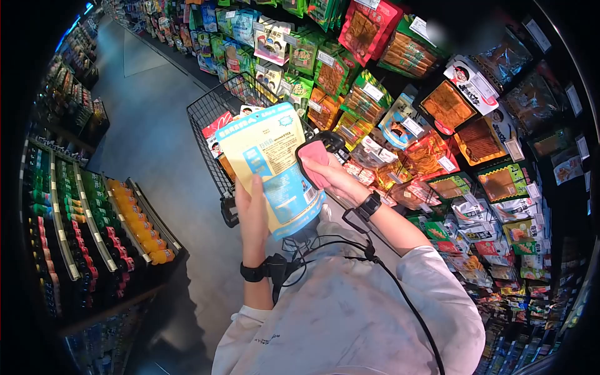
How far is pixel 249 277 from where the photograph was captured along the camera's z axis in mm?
340

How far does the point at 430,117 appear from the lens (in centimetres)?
53.1

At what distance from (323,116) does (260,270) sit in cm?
89.3

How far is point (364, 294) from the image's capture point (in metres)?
0.302

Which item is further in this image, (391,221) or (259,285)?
(391,221)

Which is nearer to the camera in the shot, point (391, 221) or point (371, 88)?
point (391, 221)

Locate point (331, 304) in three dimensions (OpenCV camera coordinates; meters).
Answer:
(0.033, 0.206, 0.308)

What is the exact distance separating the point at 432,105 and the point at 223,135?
0.597m

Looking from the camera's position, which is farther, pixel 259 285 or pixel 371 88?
pixel 371 88

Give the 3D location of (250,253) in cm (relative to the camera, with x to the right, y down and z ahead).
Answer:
(-11.5, 11.2, 32.7)

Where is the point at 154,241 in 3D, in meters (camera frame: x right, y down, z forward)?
(-1.198, 0.373, 1.043)

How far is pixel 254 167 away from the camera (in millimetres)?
340

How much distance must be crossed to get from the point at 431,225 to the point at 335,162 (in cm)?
104.1

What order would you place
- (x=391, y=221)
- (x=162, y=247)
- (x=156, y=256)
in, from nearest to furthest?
(x=391, y=221)
(x=156, y=256)
(x=162, y=247)

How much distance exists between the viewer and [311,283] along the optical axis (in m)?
0.430

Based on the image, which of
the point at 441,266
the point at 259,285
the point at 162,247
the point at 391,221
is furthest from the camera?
the point at 162,247

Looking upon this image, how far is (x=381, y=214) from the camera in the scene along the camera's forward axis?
410mm

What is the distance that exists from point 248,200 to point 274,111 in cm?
19.0

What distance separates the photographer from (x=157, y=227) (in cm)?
118.1

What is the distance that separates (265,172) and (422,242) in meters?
0.374

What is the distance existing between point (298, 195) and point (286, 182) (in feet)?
0.136

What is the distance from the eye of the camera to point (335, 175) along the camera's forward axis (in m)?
0.414

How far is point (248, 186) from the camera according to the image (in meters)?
0.341
